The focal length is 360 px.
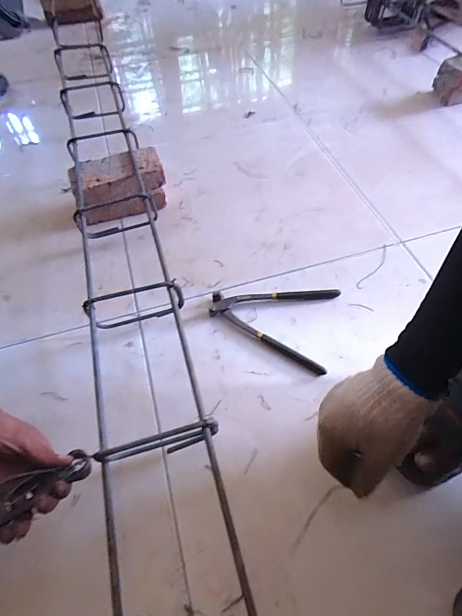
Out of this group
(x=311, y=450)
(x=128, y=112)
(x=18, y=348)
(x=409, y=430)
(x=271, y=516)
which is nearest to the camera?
(x=409, y=430)

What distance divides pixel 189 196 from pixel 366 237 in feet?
1.242

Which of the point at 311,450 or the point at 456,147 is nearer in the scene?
the point at 311,450

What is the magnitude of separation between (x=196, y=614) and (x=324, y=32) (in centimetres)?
157.3

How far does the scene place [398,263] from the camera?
0.655 m

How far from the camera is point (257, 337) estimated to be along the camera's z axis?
0.573m

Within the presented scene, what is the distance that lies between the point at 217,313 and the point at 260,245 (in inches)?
7.01

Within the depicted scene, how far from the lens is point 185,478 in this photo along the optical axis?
1.532 ft

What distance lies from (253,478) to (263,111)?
35.15 inches

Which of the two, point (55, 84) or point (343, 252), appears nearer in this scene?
point (343, 252)

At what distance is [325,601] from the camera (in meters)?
0.390

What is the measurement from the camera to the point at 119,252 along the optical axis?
0.688 metres

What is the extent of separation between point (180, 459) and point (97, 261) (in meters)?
0.392

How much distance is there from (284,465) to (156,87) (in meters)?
1.067

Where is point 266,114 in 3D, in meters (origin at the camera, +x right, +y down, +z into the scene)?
(0.094, -0.512, 0.960)

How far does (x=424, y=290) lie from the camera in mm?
620

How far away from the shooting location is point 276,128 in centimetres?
93.2

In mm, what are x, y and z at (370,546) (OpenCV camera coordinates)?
(162, 275, 420)

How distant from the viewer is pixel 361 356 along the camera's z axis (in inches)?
21.91

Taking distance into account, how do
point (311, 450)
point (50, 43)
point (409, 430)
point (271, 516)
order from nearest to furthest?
point (409, 430), point (271, 516), point (311, 450), point (50, 43)

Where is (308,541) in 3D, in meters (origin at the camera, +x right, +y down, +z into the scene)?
(0.090, 0.273, 0.425)

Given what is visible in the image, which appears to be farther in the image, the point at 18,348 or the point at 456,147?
the point at 456,147

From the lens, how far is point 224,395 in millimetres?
528
